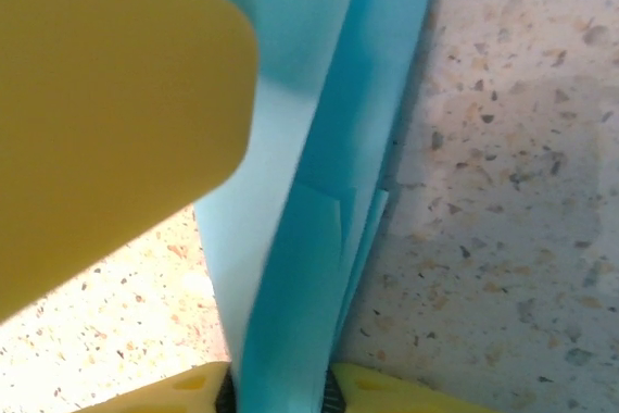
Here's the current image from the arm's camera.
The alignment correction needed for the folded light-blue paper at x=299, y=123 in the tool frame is 0.3 cm right and 5.4 cm up.
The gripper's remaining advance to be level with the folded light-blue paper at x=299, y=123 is 1.2 cm.
